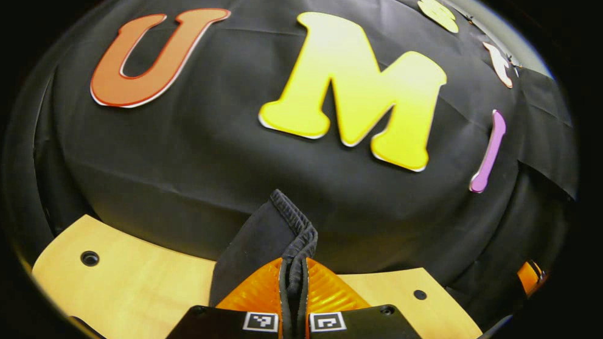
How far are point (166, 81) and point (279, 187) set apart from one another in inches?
11.97

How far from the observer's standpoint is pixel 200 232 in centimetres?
33.5

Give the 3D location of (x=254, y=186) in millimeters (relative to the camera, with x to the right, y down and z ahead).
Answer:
(-79, 32, 317)

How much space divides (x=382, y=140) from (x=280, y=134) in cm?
17.4

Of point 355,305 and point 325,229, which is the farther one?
point 325,229

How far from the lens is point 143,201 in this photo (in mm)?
297

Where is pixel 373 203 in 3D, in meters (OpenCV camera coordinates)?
(0.140, 0.073, 0.352)

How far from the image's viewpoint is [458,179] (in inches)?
14.09

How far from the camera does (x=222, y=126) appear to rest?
0.939 feet

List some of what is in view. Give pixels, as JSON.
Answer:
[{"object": "dark jeans", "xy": [262, 240]}, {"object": "light wooden table", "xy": [134, 288]}]

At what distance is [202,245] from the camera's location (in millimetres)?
348

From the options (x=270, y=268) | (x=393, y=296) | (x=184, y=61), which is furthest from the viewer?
(x=393, y=296)

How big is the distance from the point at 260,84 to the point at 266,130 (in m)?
0.085

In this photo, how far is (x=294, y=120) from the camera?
0.961 ft

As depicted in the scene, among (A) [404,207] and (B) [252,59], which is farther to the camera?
(A) [404,207]

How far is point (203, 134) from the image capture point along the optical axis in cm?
28.5

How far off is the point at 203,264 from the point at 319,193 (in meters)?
0.322

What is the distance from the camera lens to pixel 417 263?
18.15 inches
